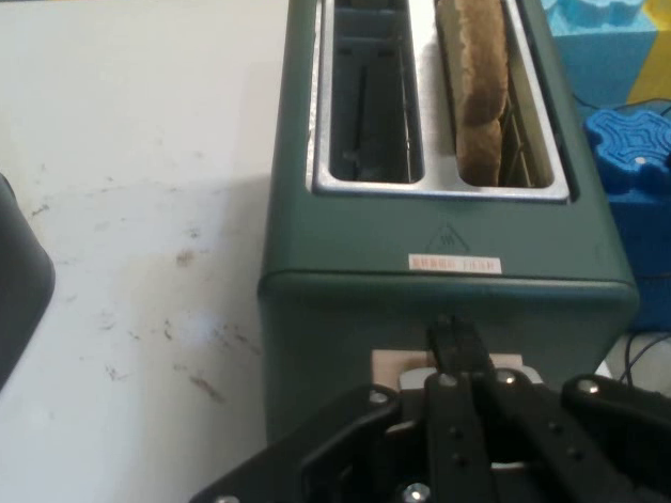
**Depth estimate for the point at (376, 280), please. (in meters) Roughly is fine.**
About 0.21 m.

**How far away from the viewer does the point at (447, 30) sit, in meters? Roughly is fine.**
The camera is 0.27 m from the point at (447, 30).

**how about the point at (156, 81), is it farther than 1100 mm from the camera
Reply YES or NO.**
NO.

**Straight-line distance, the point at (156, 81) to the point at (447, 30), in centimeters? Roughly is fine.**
31 cm or so.

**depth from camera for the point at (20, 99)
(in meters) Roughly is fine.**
The depth is 0.49 m.

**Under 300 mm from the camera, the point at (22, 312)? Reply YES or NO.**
NO.

